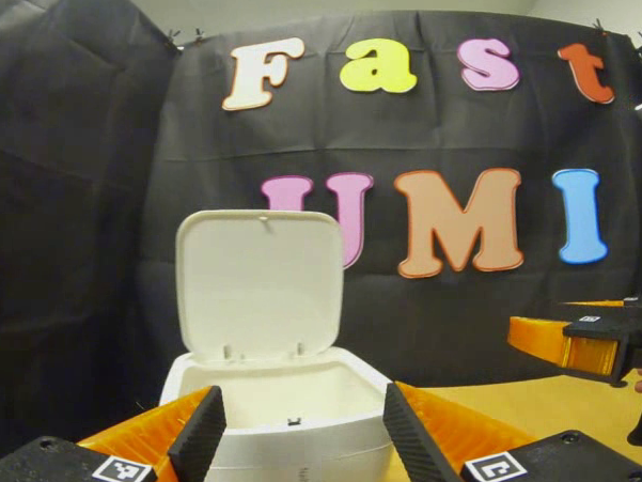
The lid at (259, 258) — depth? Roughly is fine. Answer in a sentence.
The lid at (259, 258) has a depth from the camera of 39 centimeters.
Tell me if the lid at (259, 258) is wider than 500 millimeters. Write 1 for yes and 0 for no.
0
